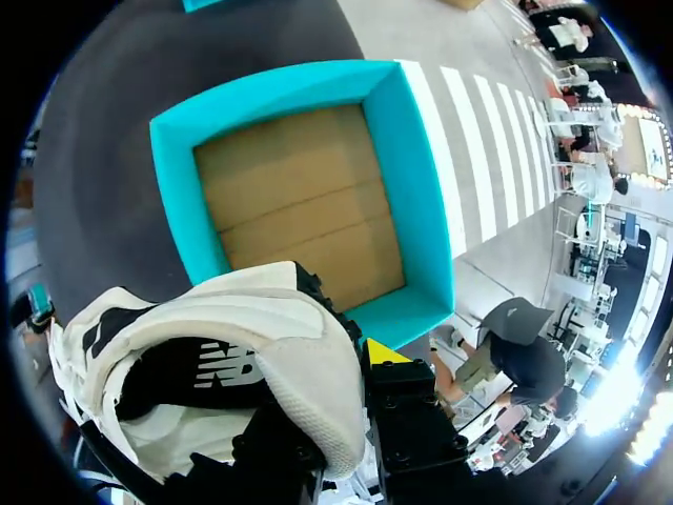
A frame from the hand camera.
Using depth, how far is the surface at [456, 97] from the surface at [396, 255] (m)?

1.64 meters

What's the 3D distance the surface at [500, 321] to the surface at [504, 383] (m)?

2.46 meters

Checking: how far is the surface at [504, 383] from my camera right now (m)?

2.35 meters

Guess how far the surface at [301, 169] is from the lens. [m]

0.31 meters

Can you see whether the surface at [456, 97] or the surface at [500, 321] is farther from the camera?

the surface at [456, 97]

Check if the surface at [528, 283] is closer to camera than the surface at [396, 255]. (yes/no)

no

